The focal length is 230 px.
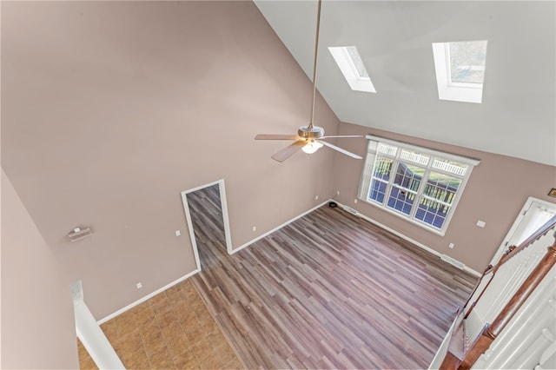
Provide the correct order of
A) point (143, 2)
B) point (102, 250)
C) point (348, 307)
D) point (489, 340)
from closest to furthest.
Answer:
1. point (489, 340)
2. point (143, 2)
3. point (102, 250)
4. point (348, 307)

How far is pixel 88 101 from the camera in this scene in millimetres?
2836

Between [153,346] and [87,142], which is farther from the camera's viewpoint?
[153,346]

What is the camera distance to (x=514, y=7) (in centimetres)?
205

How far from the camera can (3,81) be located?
232cm

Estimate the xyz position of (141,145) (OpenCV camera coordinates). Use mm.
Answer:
(-2043, -590, 3408)

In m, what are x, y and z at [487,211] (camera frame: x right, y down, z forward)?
(4.33, 0.55, 4.71)

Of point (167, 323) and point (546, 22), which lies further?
point (167, 323)

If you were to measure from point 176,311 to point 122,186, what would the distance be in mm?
2508

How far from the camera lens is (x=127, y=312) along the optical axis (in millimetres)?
4180

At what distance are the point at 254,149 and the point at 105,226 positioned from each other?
2871 mm

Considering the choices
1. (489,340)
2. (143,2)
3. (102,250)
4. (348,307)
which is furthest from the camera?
(348,307)

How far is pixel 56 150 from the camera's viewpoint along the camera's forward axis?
2.81 m

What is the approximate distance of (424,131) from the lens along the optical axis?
4.87 m

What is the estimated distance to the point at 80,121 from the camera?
2.86 metres

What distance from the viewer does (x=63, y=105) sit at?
106 inches

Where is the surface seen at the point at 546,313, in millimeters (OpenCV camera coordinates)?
(1475, 703, 1252)

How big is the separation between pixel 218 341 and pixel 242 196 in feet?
8.78

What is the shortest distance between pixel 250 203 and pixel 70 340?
4.04 m

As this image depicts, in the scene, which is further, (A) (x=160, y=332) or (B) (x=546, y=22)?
(A) (x=160, y=332)

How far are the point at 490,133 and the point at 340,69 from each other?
9.21ft

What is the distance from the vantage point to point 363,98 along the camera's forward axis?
16.1ft

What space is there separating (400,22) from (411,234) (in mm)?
5016
